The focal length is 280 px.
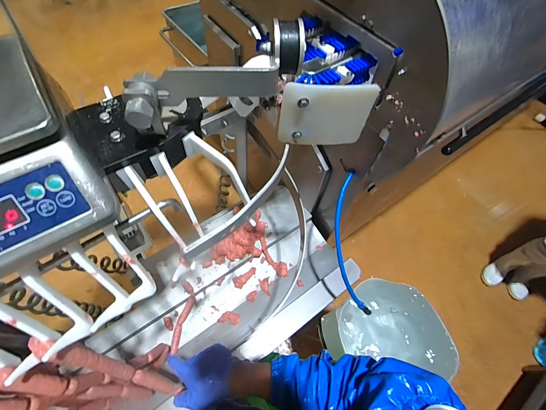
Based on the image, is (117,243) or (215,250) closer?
(117,243)

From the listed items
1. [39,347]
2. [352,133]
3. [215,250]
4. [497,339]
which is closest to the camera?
[39,347]

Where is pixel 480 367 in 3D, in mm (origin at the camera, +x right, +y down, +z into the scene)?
(1105, 862, 1465)

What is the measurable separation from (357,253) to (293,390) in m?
1.39

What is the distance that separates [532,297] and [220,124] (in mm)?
2115

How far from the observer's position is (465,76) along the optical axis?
18.58 inches

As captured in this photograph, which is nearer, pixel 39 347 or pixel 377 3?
pixel 39 347

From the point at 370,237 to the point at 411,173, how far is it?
0.52 meters

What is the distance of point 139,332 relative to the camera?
2.711ft

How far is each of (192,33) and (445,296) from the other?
7.278 ft

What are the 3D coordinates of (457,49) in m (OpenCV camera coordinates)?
(0.288, -0.244, 0.431)

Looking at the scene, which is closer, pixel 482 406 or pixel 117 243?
pixel 117 243

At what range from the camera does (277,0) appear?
670 millimetres

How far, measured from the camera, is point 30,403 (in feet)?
1.27

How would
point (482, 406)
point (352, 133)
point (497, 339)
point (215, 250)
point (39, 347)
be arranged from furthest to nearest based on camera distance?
point (497, 339) → point (482, 406) → point (215, 250) → point (352, 133) → point (39, 347)

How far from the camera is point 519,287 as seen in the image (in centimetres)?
168.0

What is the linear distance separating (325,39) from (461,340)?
5.688ft

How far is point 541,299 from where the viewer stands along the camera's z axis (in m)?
1.65

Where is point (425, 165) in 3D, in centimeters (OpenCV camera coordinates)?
(76.4, -19.9, 137.8)

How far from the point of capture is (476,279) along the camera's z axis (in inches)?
66.38

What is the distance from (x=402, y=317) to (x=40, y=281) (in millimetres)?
842

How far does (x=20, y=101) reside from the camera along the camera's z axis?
0.29 metres

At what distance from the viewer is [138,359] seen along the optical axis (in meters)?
0.63
